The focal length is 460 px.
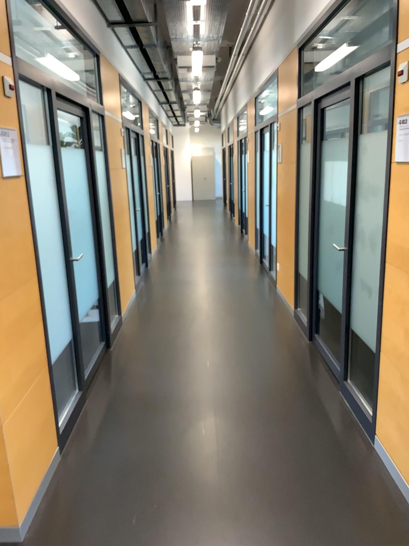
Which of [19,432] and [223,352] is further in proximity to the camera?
[223,352]

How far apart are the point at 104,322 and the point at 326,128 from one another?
258 cm

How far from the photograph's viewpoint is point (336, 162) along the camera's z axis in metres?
3.21

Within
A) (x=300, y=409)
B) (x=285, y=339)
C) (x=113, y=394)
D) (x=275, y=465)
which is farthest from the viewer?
(x=285, y=339)

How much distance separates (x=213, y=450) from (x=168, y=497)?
17.3 inches

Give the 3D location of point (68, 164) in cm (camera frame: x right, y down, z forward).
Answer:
(-112, -85, 379)

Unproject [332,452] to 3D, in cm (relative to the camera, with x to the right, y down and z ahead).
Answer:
(73, 104, 258)

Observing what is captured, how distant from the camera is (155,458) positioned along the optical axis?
256cm

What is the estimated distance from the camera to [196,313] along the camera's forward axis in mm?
4922

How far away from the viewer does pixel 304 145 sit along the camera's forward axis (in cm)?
395

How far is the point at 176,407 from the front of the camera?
3.08m

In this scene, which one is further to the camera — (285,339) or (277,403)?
(285,339)

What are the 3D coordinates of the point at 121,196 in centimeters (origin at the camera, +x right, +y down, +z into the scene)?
(-84, -73, 469)

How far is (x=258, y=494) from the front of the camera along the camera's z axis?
2248 mm

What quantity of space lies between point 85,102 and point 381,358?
271 centimetres

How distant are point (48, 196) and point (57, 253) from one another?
13.6 inches

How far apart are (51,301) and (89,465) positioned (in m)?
0.93

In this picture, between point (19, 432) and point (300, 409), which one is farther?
point (300, 409)

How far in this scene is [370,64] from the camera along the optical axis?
2379 mm

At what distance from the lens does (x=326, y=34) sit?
3.38m

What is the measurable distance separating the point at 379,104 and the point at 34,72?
184cm

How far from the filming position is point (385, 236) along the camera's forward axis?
2.24 meters

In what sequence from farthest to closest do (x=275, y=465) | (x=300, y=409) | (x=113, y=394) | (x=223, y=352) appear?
(x=223, y=352) → (x=113, y=394) → (x=300, y=409) → (x=275, y=465)
